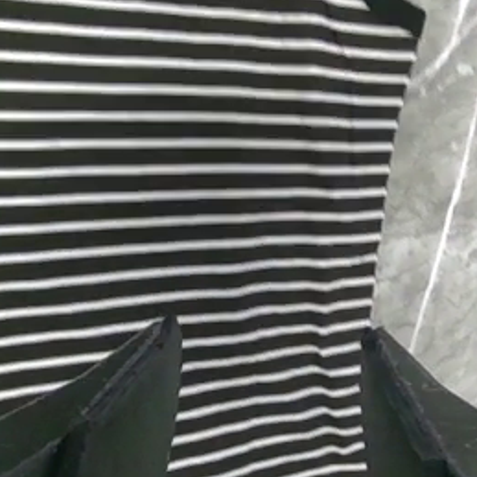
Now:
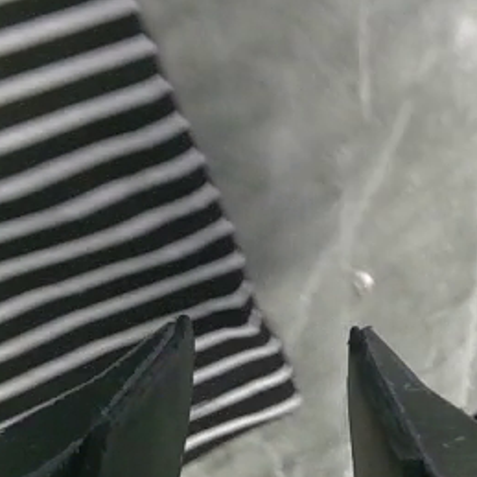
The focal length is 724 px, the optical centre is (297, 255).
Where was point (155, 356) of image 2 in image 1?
on the gripper
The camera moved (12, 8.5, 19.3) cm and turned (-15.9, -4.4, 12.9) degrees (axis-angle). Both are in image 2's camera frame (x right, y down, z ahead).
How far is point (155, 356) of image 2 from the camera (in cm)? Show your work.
Same point in image 1: it moves with the camera, so can't triangulate
Estimated depth ~ 12.0 cm
